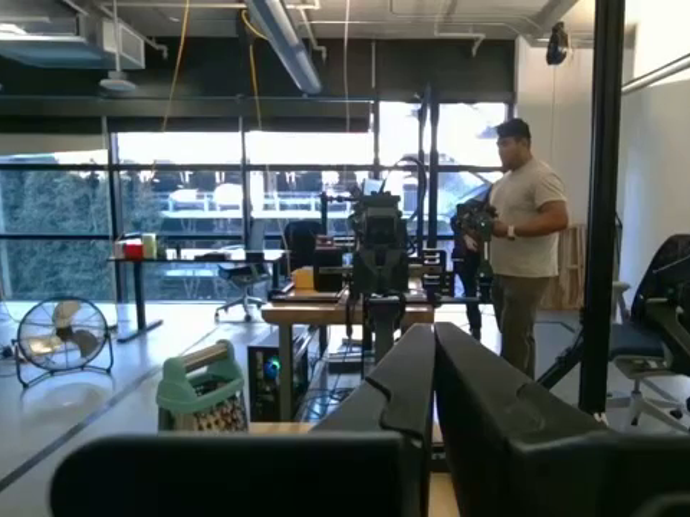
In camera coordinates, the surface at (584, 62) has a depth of 407.8 cm.
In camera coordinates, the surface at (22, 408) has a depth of 301.3 cm.
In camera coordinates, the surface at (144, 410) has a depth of 292.4 cm.
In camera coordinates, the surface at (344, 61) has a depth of 460.2 cm.
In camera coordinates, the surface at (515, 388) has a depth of 6.9 cm.
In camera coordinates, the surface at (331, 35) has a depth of 456.5 cm.
